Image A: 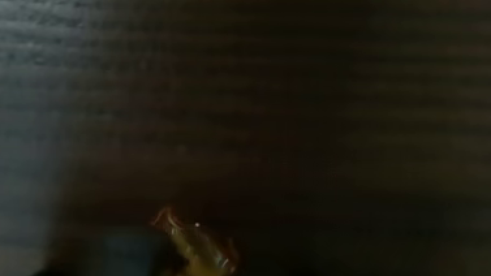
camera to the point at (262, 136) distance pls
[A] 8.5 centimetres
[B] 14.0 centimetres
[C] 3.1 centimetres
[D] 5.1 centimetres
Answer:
A
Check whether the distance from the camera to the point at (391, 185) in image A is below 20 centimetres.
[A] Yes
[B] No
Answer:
A
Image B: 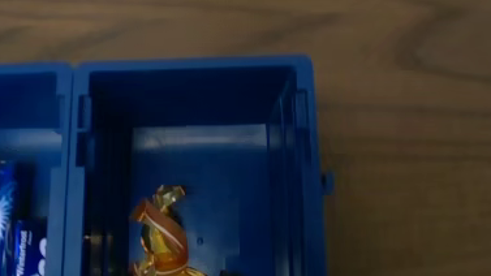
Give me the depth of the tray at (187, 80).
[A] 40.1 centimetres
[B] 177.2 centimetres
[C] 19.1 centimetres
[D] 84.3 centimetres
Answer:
C
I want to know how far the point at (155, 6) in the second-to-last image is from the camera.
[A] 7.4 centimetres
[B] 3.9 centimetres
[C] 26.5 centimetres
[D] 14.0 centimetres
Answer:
A
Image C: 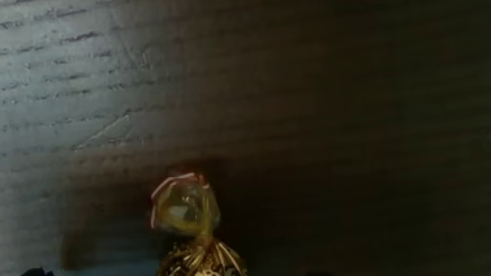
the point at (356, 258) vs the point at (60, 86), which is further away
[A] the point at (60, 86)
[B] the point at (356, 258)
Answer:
B
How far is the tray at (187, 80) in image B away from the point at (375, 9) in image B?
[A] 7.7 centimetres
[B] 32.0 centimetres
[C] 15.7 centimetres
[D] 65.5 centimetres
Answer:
C
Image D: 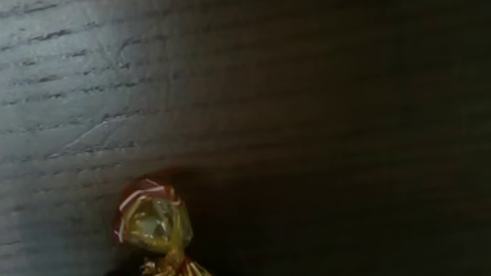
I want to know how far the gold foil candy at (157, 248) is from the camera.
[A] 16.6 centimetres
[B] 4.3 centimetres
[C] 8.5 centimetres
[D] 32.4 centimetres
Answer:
C
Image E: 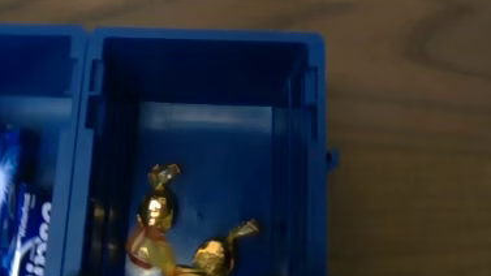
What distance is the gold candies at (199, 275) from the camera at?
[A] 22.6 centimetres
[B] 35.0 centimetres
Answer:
A
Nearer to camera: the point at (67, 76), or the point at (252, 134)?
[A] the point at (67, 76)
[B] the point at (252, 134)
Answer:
A
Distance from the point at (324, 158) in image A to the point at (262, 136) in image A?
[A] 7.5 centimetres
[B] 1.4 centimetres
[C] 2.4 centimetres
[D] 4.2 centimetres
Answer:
B
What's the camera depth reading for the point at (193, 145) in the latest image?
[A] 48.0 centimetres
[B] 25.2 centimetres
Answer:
B
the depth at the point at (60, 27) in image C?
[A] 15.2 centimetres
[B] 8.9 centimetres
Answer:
B
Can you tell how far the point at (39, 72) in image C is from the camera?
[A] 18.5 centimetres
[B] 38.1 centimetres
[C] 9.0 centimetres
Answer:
C
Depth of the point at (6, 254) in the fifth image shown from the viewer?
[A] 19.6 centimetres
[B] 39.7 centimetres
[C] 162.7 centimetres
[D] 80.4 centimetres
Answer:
A
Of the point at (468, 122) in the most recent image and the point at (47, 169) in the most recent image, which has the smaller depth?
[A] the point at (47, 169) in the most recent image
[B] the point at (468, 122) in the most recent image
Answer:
A
